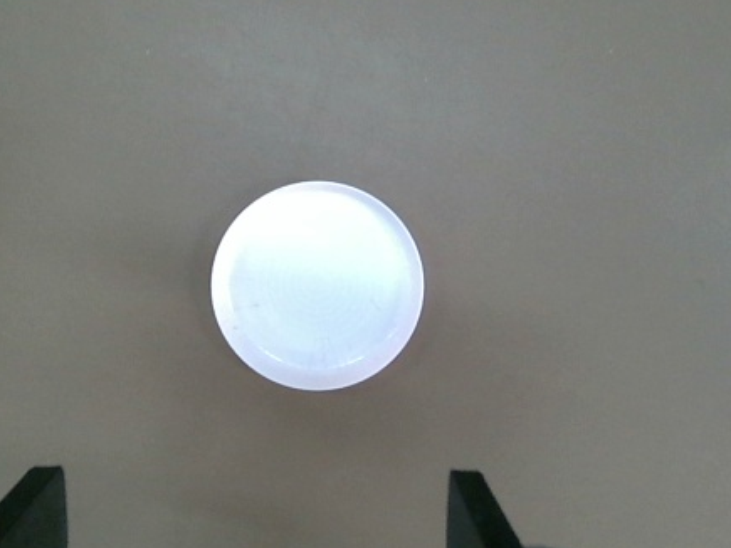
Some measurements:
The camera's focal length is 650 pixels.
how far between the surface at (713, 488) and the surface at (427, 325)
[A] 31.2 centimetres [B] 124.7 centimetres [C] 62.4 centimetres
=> [A]
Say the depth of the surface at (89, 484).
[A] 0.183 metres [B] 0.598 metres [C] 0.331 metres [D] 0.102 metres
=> [B]
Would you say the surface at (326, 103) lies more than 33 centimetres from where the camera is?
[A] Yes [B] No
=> [A]
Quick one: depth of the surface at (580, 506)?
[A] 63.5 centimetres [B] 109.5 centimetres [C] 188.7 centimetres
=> [A]
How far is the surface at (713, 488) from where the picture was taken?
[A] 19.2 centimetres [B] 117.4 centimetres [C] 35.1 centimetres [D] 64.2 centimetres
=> [D]
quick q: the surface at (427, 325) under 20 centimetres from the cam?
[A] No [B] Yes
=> [A]
